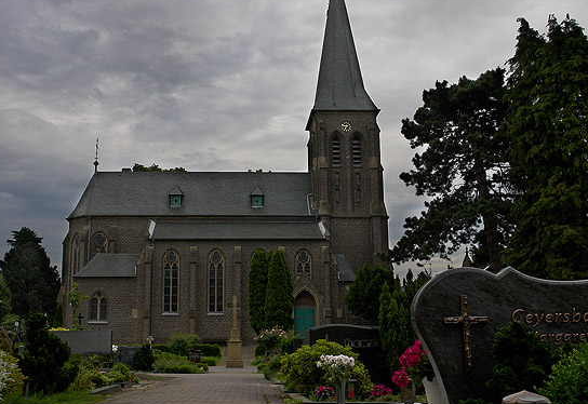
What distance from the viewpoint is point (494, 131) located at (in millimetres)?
33888

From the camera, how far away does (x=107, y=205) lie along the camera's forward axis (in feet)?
172

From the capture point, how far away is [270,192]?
178 feet

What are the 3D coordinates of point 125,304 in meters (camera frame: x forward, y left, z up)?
(47.97, 12.20, -7.39)

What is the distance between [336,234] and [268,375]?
85.8 feet

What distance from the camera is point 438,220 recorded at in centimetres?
3300

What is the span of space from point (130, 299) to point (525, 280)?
42.0 m

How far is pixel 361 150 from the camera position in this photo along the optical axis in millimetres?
51144

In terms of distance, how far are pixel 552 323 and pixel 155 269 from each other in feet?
139

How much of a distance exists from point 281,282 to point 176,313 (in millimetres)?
8119

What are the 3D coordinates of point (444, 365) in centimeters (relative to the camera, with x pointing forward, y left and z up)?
(869, -195, -212)

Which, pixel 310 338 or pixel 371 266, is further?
pixel 371 266

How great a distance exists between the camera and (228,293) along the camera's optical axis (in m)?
49.1

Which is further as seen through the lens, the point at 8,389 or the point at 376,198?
the point at 376,198

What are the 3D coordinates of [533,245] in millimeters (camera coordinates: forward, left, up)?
(23461, -8369, -1525)

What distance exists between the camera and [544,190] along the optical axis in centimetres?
2343

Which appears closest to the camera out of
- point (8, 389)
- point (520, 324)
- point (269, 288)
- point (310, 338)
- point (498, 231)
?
point (520, 324)

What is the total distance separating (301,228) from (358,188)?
17.7 feet

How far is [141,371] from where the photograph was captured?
1220 inches

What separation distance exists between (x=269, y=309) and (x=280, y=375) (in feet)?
79.0

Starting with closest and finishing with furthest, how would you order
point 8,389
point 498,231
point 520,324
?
point 520,324 < point 8,389 < point 498,231

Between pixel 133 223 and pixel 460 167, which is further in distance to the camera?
pixel 133 223

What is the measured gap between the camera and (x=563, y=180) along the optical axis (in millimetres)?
23520
